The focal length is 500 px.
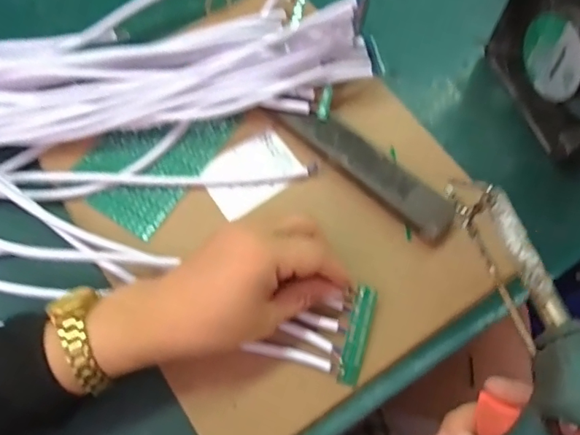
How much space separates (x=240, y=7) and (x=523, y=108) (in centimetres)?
25.5

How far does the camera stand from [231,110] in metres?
0.368

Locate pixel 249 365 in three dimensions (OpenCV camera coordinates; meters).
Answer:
(-0.026, 0.096, 0.321)

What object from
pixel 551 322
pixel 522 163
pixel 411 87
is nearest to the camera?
pixel 551 322

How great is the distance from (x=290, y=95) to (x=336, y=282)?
14.7 cm

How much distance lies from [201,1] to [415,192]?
0.867 ft

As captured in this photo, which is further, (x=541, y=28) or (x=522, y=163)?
(x=522, y=163)

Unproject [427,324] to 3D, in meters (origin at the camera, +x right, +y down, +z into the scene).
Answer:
(0.096, 0.075, 0.345)

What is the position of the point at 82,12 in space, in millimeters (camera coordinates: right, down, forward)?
(-191, -189, 460)

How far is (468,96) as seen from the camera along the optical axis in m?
0.426

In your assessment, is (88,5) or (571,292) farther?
(571,292)

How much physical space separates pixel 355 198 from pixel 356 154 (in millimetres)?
33

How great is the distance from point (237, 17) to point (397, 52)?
5.74 inches

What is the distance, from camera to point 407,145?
39.2cm

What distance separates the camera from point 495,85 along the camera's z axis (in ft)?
1.382

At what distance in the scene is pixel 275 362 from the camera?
0.322 m

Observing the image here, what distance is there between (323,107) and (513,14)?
159mm

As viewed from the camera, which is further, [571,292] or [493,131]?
[571,292]

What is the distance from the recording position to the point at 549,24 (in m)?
0.337

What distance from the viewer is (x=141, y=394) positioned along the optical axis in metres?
0.323

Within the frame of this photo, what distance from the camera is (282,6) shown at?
1.372ft

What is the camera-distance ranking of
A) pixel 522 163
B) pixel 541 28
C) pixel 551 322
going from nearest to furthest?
pixel 551 322
pixel 541 28
pixel 522 163

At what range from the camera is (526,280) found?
26.1 cm
